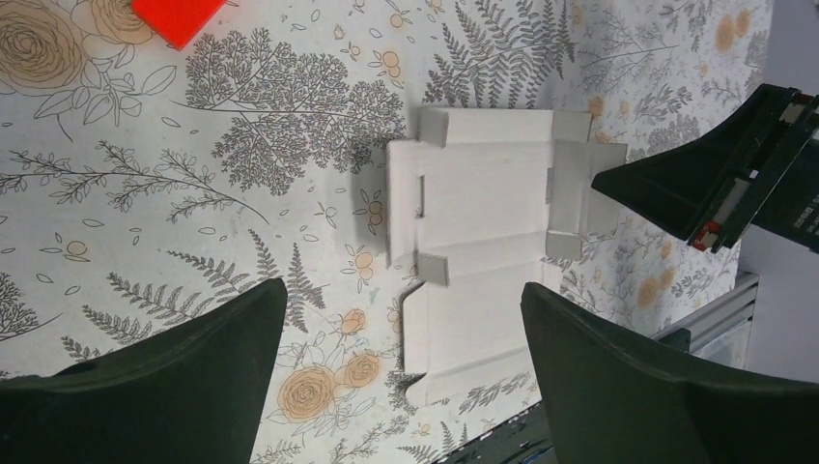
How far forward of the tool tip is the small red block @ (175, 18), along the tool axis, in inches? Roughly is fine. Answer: 5
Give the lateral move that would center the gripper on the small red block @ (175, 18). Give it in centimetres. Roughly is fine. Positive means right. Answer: -11
